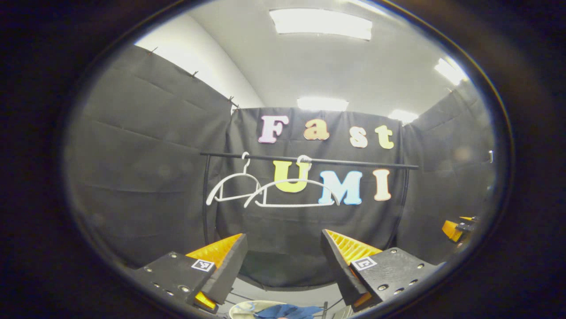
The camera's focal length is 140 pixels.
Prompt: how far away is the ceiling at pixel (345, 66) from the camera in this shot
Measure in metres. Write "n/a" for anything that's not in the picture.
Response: From the viewpoint of this photo, the ceiling at pixel (345, 66) is 1.80 meters away.

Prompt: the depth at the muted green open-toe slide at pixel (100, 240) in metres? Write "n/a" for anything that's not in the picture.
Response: n/a

